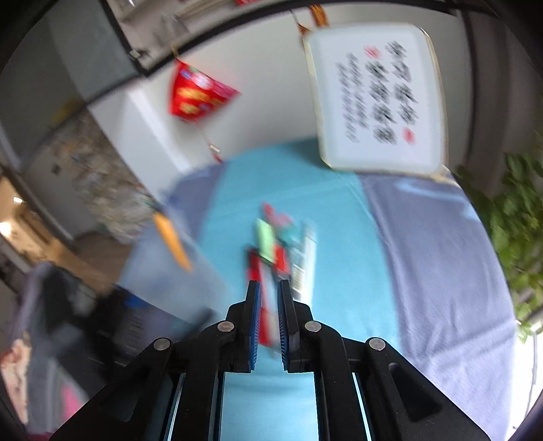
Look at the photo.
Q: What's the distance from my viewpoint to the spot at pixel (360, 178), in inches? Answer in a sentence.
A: Seen from the camera, the spot at pixel (360, 178) lies at a depth of 11.0 inches.
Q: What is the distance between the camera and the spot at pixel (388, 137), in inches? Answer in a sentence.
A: Measured from the camera, the spot at pixel (388, 137) is 9.4 inches away.
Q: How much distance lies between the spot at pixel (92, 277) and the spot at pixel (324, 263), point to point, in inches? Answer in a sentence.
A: The distance from the spot at pixel (92, 277) to the spot at pixel (324, 263) is 82.9 inches.
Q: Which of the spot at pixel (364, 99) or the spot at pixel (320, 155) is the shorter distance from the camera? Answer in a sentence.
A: Of the spot at pixel (364, 99) and the spot at pixel (320, 155), the lower depth value goes to the spot at pixel (364, 99).
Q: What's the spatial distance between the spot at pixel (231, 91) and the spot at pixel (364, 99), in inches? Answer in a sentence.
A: The direct distance between the spot at pixel (231, 91) and the spot at pixel (364, 99) works out to 16.3 inches.
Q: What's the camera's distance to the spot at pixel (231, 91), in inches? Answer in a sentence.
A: The distance from the camera to the spot at pixel (231, 91) is 19.2 inches.
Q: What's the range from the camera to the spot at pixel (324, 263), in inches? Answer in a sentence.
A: The depth of the spot at pixel (324, 263) is 8.7 inches.
